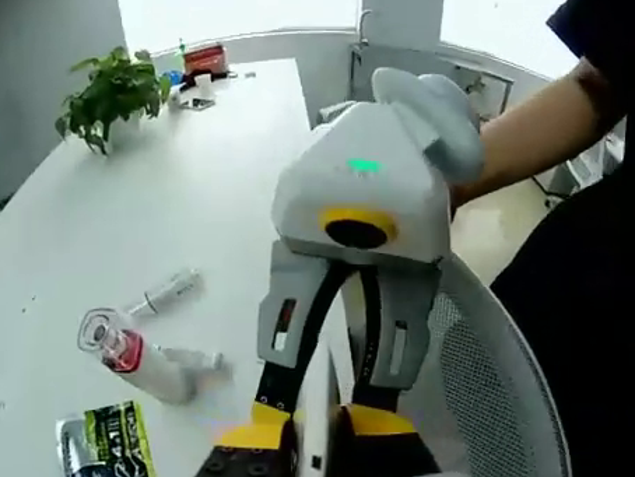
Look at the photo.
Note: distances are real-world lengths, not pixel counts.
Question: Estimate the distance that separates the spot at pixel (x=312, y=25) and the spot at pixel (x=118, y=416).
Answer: 241.2 cm

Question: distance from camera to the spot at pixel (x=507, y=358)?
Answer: 18.7 cm

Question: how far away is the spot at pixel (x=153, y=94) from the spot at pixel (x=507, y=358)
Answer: 99.4 cm

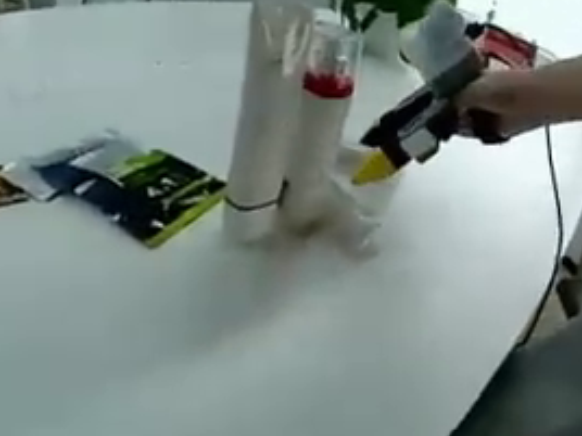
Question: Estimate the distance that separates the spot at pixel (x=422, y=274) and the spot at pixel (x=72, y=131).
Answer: 37.3 cm

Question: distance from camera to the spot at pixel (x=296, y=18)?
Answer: 27.8 cm

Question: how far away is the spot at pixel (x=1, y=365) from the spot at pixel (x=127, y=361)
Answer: 7.4 cm

